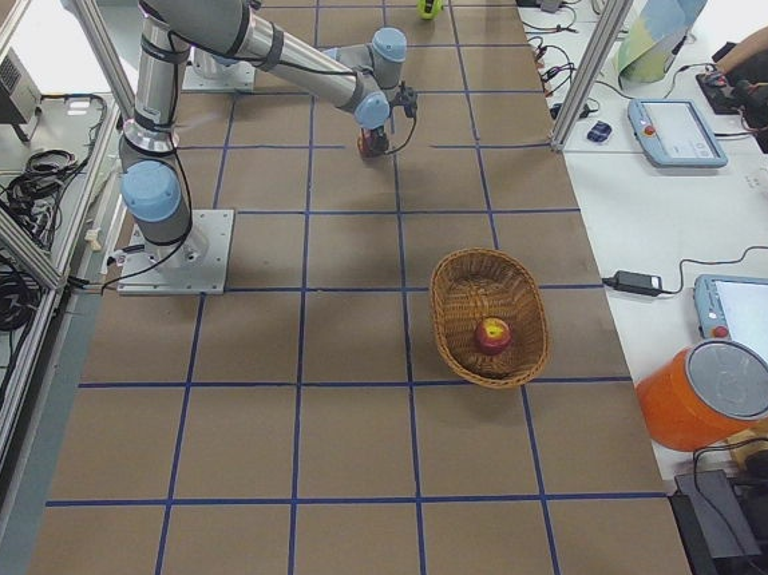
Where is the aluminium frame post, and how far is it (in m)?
(606, 28), 1.106 m
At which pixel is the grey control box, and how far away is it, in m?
(12, 96), 2.204 m
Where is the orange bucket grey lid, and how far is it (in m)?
(705, 395), 0.909 m
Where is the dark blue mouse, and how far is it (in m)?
(601, 131), 1.520 m
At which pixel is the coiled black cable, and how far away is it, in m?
(4, 304), 1.991 m
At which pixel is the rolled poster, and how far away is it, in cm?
(657, 32), 148.5 cm
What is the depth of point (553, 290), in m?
1.171
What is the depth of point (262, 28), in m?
0.835
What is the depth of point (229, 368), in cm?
108.3
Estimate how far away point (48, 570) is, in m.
0.887
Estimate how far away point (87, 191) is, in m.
2.242
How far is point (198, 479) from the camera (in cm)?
96.8
